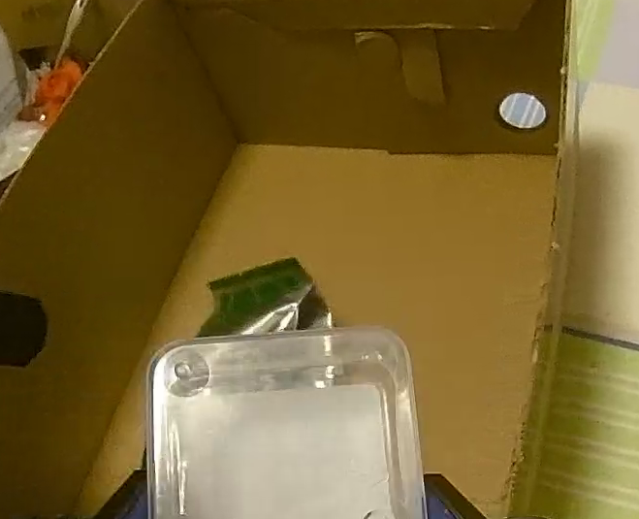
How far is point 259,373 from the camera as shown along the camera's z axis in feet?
0.433

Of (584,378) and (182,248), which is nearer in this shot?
(584,378)

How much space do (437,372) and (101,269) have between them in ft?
0.544

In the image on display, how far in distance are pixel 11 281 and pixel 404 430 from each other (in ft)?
0.692

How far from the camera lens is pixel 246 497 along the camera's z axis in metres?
0.122

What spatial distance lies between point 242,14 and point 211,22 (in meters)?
0.020

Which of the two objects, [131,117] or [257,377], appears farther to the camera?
[131,117]

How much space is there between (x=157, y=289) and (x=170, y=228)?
0.034m

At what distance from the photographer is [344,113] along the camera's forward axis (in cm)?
39.8

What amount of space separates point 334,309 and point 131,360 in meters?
0.108

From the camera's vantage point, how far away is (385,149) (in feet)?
1.347

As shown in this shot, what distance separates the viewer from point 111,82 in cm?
33.0

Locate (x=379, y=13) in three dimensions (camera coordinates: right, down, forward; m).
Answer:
(0.029, -0.117, 0.330)

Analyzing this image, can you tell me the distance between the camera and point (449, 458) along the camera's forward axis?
298 millimetres

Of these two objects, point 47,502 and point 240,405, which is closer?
point 240,405

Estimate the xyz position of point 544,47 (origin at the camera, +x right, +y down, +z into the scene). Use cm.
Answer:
(10.6, -10.1, 31.9)

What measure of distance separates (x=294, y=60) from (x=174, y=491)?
0.964ft

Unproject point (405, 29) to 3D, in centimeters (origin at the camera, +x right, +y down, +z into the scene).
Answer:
(4.2, -11.0, 33.4)

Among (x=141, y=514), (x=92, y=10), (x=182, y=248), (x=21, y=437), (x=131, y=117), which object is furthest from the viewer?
(x=92, y=10)

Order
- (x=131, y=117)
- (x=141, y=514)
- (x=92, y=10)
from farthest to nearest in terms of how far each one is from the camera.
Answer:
1. (x=92, y=10)
2. (x=131, y=117)
3. (x=141, y=514)

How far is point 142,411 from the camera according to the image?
1.155ft

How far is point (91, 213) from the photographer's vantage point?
0.326 m

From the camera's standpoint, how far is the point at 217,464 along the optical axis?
0.406ft
